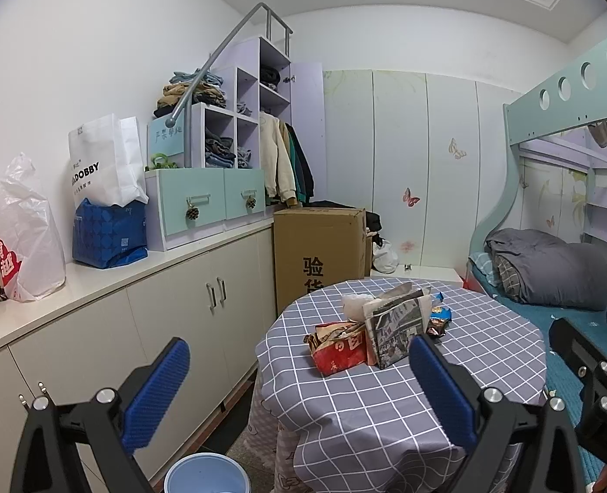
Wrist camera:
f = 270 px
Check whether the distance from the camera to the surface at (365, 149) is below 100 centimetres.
no

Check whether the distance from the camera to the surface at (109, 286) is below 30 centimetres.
no

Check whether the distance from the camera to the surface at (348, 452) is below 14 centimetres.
no

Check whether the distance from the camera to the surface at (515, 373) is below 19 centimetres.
no

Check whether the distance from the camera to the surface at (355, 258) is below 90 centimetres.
no

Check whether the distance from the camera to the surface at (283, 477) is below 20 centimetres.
no

